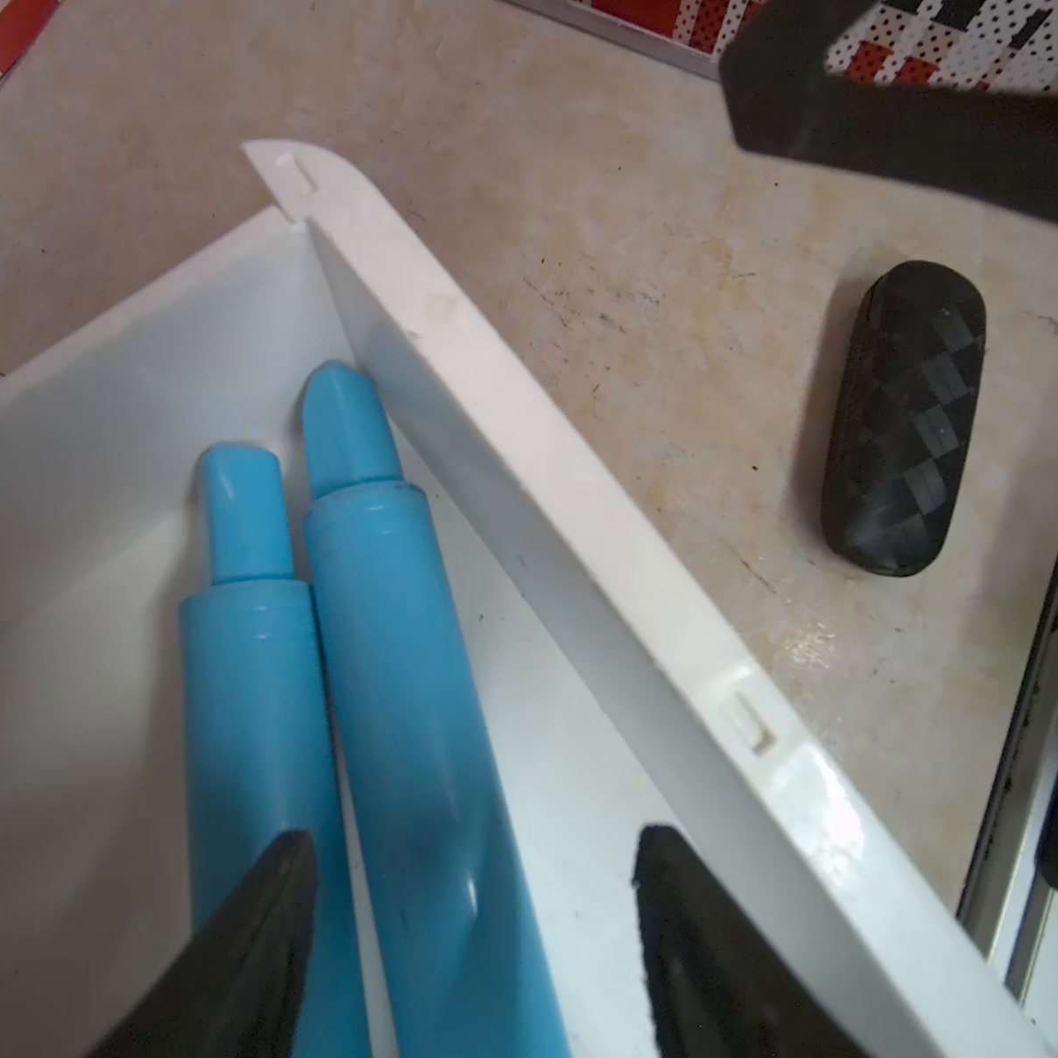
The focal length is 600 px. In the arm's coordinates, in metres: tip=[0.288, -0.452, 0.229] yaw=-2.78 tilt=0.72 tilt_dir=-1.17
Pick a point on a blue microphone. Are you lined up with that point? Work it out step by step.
Blue microphone: at (395, 644)
Going straight down, the gripper lands at: (477, 822)
Offset right in the image ≈ -0.017 m
Offset up in the image ≈ 0.033 m
Image right, in the arm's axes = (cos(yaw), sin(yaw)) = (cos(-2.78), sin(-2.78)) = (-0.935, -0.354)
Image up, in the arm's axes = (-sin(yaw), cos(yaw)) = (0.354, -0.935)
Move = offset right × image right + offset up × image up = -0.017 × (-0.935, -0.354) + 0.033 × (0.354, -0.935) = (0.028, -0.025) m
Target = tip + move = (0.288, -0.452) + (0.028, -0.025) = (0.316, -0.477) m
Distance to move = √(0.028² + (-0.025)²) = 0.038 m
Lined up (within 0.02 m)? 0.038 ≥ 0.02, so no
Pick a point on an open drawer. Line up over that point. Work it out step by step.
Open drawer: at (530, 456)
Going straight down, the gripper lands at: (477, 822)
Offset right in the image ≈ 0.011 m
Offset up in the image ≈ 0.062 m
Image right, in the arm's axes = (cos(yaw), sin(yaw)) = (cos(-2.78), sin(-2.78)) = (-0.935, -0.354)
Image up, in the arm's axes = (-sin(yaw), cos(yaw)) = (0.354, -0.935)
Move = offset right × image right + offset up × image up = 0.011 × (-0.935, -0.354) + 0.062 × (0.354, -0.935) = (0.012, -0.062) m
Target = tip + move = (0.288, -0.452) + (0.012, -0.062) = (0.300, -0.514) m
Distance to move = √(0.012² + (-0.062)²) = 0.063 m
Already lined up (within 0.02 m)? 0.063 ≥ 0.02, so no
